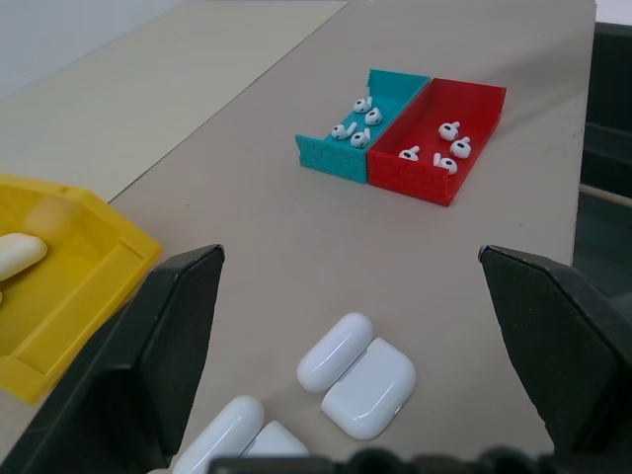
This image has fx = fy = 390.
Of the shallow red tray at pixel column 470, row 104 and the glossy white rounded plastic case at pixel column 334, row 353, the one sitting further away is the shallow red tray.
